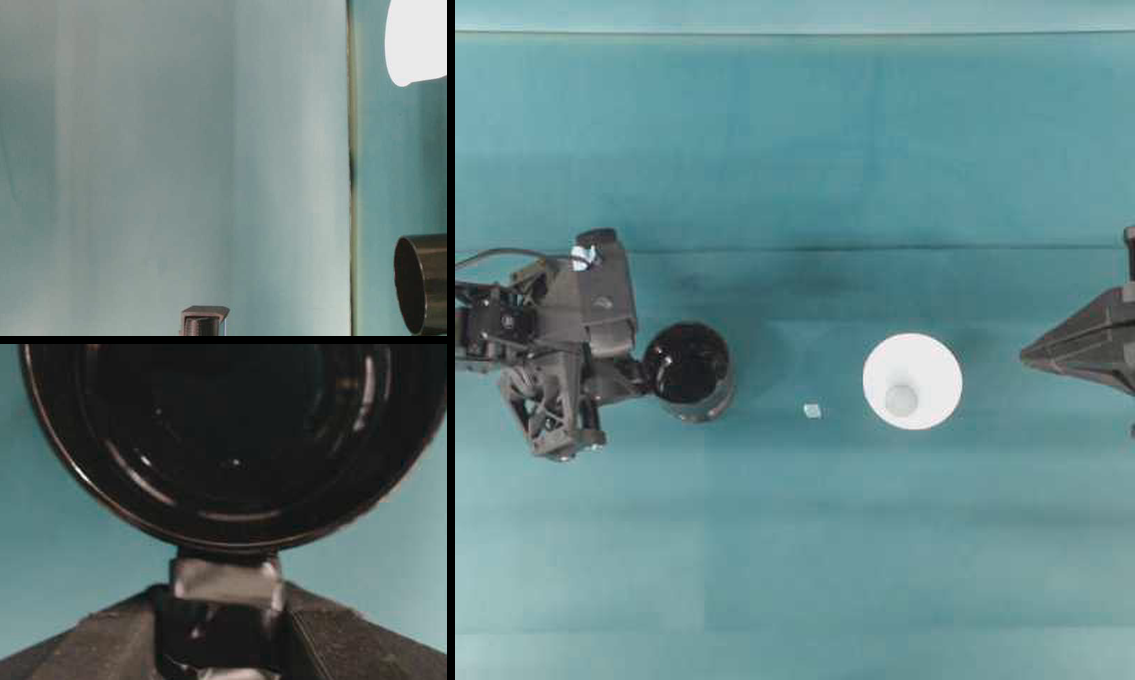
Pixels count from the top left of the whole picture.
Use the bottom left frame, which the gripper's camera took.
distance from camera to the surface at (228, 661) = 137 millimeters
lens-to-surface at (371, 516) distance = 212 millimeters
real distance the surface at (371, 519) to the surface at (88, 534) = 69 millimeters
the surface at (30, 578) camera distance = 204 millimeters
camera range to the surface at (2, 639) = 202 millimeters
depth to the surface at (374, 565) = 211 millimeters
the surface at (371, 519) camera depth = 212 millimeters
